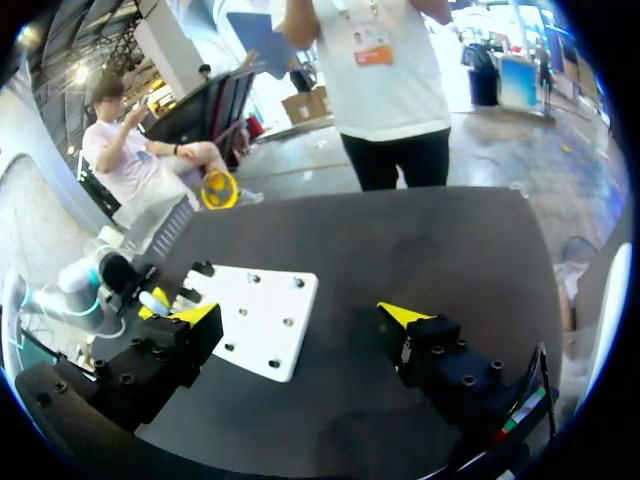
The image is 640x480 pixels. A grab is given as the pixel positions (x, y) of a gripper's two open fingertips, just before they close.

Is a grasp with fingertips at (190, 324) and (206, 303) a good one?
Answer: No

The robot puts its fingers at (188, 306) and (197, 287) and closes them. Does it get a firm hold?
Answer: Yes

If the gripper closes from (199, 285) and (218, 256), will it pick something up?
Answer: Yes

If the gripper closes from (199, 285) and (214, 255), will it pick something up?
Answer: Yes

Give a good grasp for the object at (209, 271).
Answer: [[202, 280], [212, 260]]

